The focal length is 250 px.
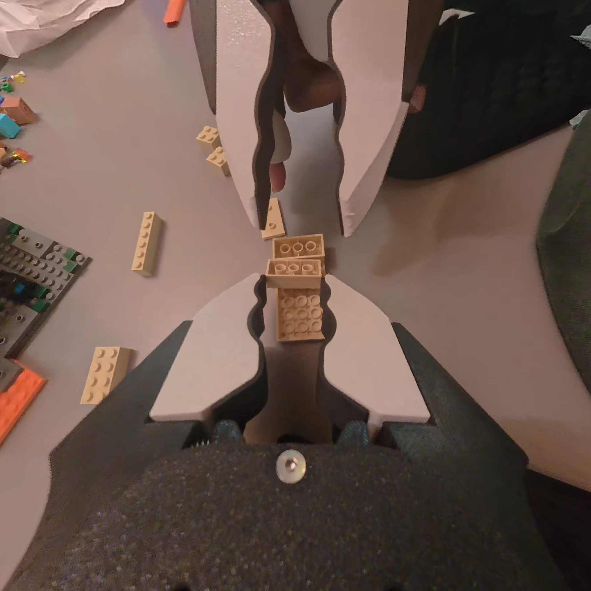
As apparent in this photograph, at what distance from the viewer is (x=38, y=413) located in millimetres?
151

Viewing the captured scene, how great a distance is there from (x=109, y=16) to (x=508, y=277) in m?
0.529

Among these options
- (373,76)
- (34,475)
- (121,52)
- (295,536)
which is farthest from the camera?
(121,52)

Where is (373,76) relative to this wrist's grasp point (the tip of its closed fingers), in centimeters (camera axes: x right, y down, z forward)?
(3.0, -7.3, -5.1)

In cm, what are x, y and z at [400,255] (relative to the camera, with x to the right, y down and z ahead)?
(6.9, -2.6, 16.2)

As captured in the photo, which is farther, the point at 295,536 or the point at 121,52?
the point at 121,52

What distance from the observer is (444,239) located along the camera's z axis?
163 millimetres

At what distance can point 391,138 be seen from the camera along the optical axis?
0.326 feet

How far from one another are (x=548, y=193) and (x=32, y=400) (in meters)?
0.359

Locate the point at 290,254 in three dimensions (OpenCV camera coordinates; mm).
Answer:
(-3, -27, 159)

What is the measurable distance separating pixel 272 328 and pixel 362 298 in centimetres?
6.7

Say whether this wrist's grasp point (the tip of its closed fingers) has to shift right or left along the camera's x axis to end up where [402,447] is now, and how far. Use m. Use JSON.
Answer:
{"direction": "right", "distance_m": 0.025}

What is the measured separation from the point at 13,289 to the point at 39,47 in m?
0.348

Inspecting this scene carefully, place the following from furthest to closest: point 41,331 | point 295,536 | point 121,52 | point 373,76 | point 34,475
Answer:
1. point 121,52
2. point 41,331
3. point 34,475
4. point 373,76
5. point 295,536

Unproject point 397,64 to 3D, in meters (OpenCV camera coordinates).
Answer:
(0.037, -0.083, 0.090)

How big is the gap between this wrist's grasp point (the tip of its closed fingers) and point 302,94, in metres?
0.111

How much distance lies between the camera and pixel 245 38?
0.336 feet

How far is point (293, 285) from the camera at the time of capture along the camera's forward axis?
146mm

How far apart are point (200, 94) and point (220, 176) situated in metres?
0.111

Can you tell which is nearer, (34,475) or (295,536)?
(295,536)

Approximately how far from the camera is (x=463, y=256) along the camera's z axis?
6.19 inches

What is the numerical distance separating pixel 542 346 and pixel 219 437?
0.559 feet

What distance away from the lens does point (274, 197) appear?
0.190 meters

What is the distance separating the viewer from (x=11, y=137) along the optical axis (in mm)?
248

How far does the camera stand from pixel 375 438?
0.065 metres

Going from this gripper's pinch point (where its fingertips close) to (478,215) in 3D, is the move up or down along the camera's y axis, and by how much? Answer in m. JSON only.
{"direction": "up", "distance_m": 0.044}

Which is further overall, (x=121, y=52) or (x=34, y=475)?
(x=121, y=52)
